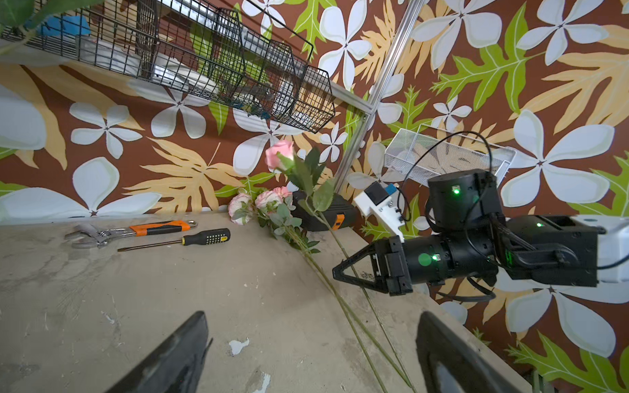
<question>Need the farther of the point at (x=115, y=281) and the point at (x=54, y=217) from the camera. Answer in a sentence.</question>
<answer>Comparing how far the point at (x=115, y=281) and the point at (x=54, y=217) are from the camera, the farther is the point at (x=54, y=217).</answer>
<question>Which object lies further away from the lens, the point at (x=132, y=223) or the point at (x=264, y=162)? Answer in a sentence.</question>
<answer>For the point at (x=132, y=223) versus the point at (x=264, y=162), the deeper object is the point at (x=264, y=162).</answer>
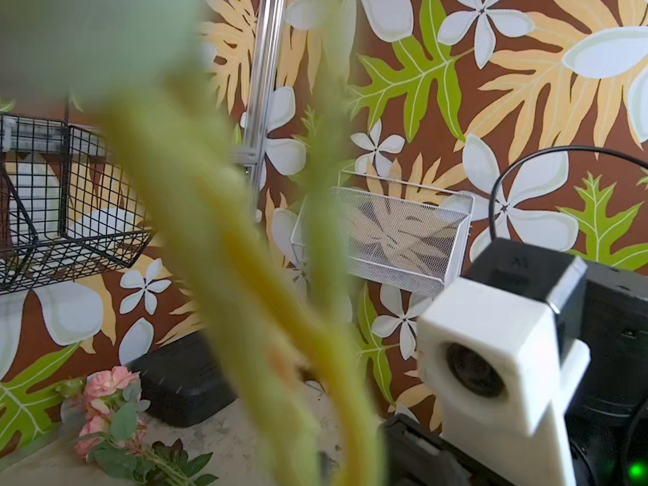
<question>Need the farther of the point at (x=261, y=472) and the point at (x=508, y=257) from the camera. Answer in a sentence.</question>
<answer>Comparing how far the point at (x=261, y=472) and the point at (x=508, y=257) are from the camera, the farther is the point at (x=261, y=472).</answer>
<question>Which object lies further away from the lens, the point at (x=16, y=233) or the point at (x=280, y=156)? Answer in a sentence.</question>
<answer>For the point at (x=16, y=233) versus the point at (x=280, y=156), the deeper object is the point at (x=280, y=156).</answer>
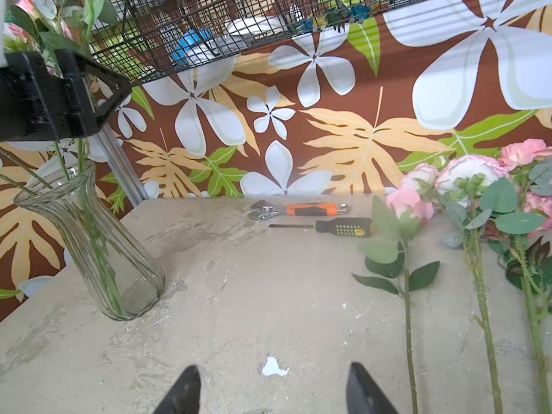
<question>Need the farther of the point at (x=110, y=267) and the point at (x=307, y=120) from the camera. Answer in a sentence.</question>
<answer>Comparing how far the point at (x=110, y=267) and the point at (x=307, y=120) are from the camera, the farther is the point at (x=307, y=120).</answer>
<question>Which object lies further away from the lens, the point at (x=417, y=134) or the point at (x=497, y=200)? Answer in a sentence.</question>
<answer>For the point at (x=417, y=134) versus the point at (x=497, y=200), the deeper object is the point at (x=417, y=134).</answer>
